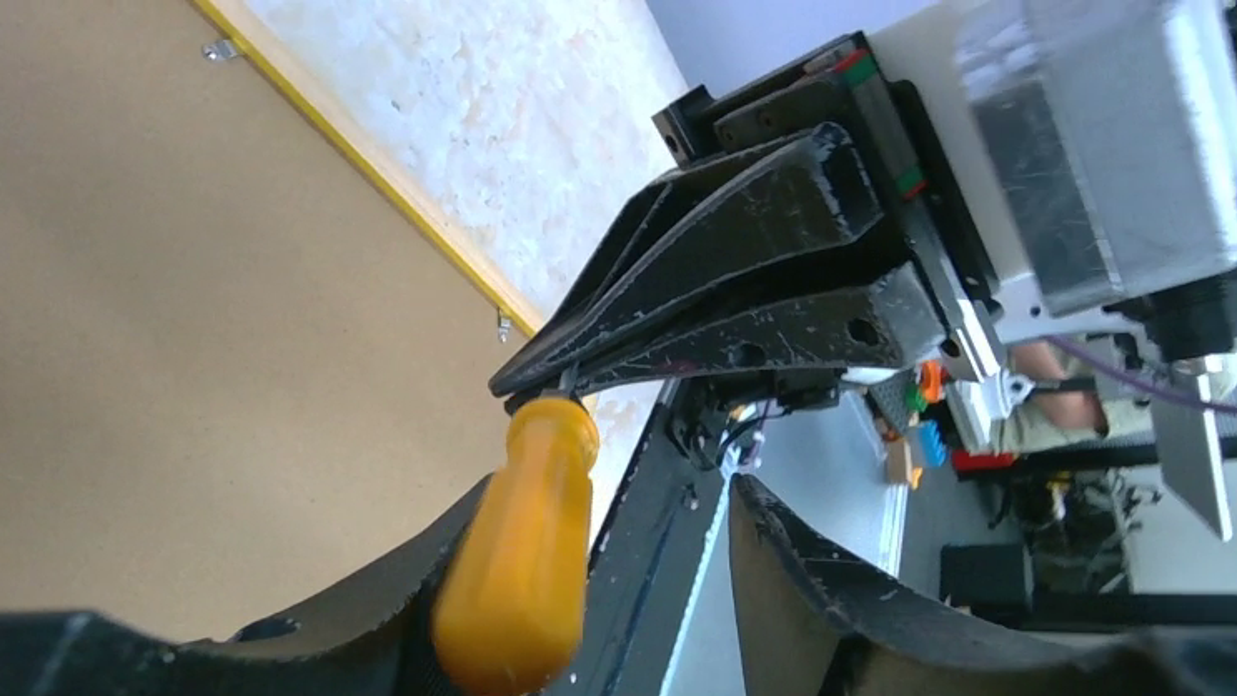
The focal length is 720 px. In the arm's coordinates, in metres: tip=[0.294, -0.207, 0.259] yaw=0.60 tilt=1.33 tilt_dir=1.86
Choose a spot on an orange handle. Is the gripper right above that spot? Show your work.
Orange handle: at (520, 531)
Where the gripper would land: (171, 556)
Gap right in the image ≈ -0.048 m (as if seen from straight overhead; perspective puts the point's pixel right of the landing spot)
Gap up in the image ≈ -0.015 m (as if seen from straight overhead; perspective puts the point's pixel above the landing spot)
Image right, in the arm's axes = (cos(yaw), sin(yaw)) = (cos(0.60), sin(0.60)) = (0.825, 0.565)
Image up, in the arm's axes = (-sin(yaw), cos(yaw)) = (-0.565, 0.825)
Move = gap right × image right + gap up × image up = -0.048 × (0.825, 0.565) + (-0.015) × (-0.565, 0.825) = (-0.031, -0.039) m
Goal = tip + move = (0.294, -0.207) + (-0.031, -0.039) = (0.263, -0.246) m
Distance to move = √((-0.031)² + (-0.039)²) = 0.050 m
Lined up (within 0.02 m)? 0.050 ≥ 0.02, so no
